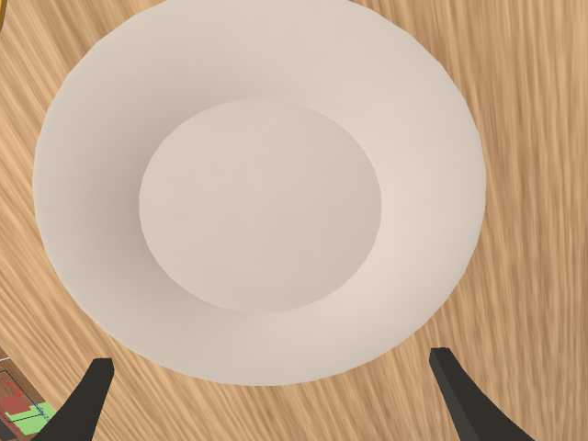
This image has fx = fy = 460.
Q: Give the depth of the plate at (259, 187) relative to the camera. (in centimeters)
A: 21 centimeters
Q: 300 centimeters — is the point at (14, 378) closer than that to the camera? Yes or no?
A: Yes
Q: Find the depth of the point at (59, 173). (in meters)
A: 0.19 meters
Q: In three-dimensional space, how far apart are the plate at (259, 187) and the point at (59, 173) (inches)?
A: 3 inches
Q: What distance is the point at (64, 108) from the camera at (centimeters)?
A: 18 centimeters
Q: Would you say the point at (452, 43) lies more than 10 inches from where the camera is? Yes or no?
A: No
